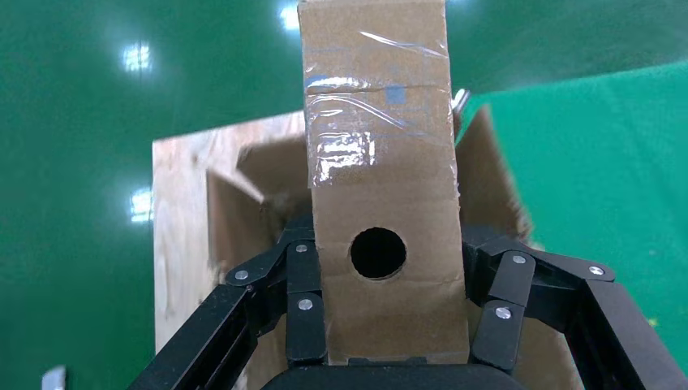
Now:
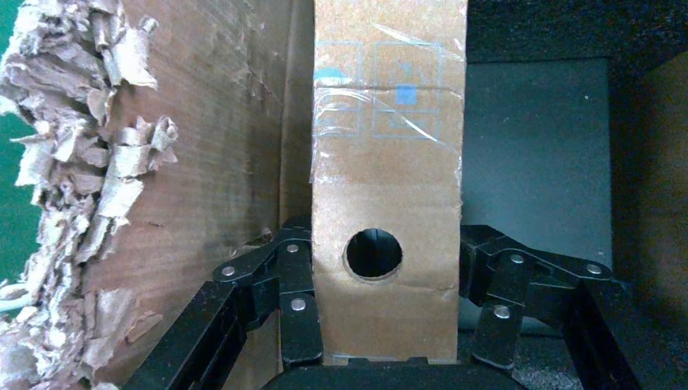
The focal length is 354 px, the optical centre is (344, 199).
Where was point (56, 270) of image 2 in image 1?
out of view
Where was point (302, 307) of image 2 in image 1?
on the gripper
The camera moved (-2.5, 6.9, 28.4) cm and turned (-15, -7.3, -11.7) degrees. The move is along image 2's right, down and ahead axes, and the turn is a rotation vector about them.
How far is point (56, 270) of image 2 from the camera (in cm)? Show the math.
In image 1: out of view, so can't triangulate
Depth by eye ≈ 9.2 cm
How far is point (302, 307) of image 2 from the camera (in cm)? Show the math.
In image 1: it moves with the camera, so can't triangulate
Depth by eye ≈ 9.6 cm
